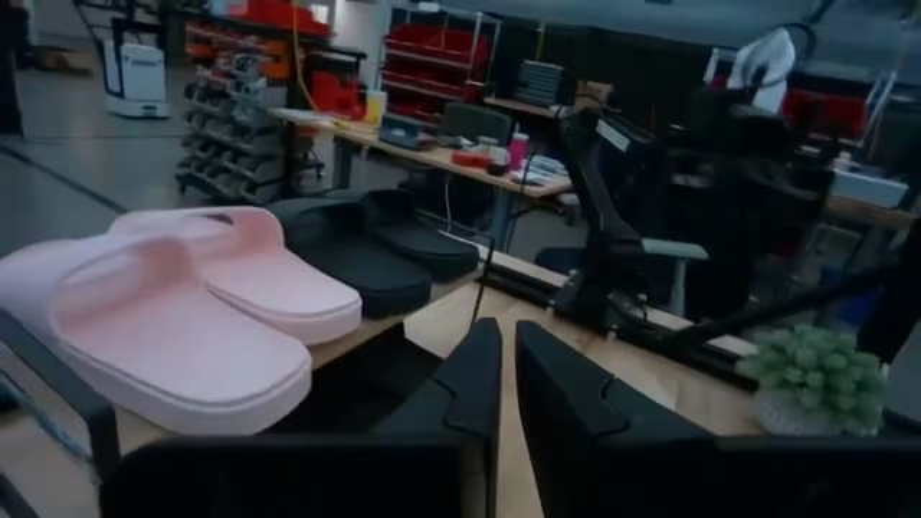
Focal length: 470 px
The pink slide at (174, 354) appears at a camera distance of 0.258 m.
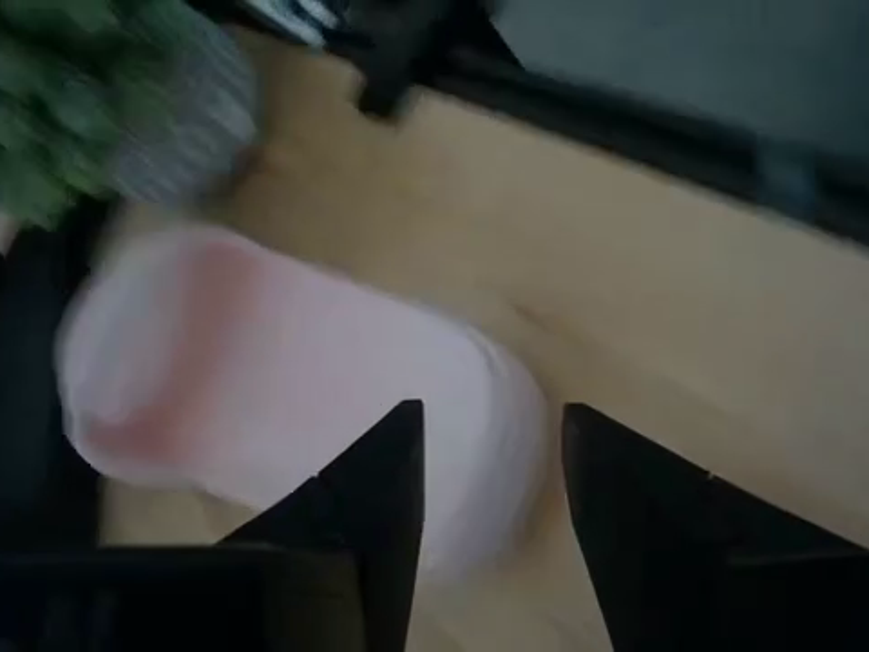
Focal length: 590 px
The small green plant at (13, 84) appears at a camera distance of 0.213 m.
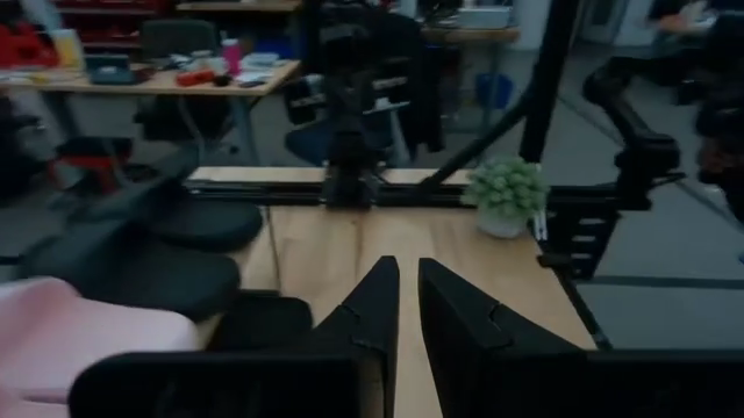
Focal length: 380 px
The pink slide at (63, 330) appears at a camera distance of 0.305 m.
